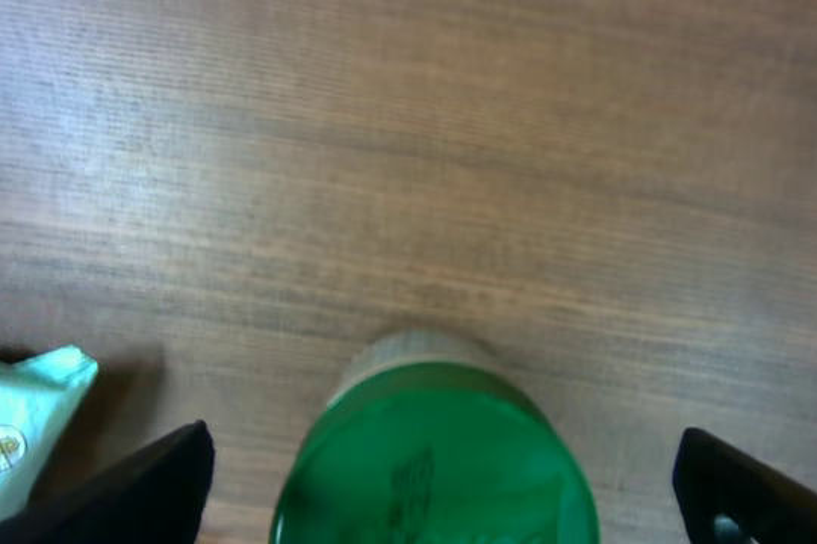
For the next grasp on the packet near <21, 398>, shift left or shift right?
From what I can see, left.

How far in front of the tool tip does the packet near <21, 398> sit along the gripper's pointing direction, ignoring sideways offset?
3.9 cm.

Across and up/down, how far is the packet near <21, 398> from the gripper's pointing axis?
The gripper should go 12.1 cm to the left and 2.0 cm down.

